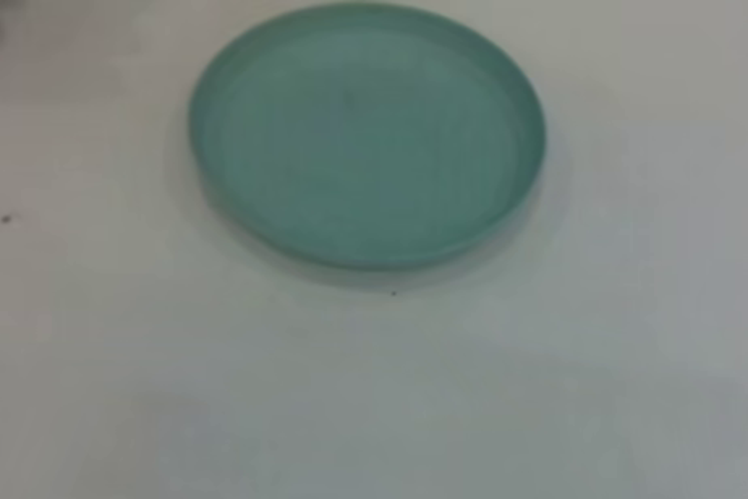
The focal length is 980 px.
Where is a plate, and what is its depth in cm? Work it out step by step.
Position in the image: (368, 133)
Endpoints: (190, 136), (544, 136)
Size in pixels = 544 − 190 = 354 px
Real size ≈ 20.4 cm
Depth = focal length × real size ÷ size in pixels = 980 × 20.4 ÷ 354 = 56.5 cm
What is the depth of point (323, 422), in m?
0.486
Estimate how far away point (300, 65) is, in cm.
60.2
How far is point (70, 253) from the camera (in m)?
0.529
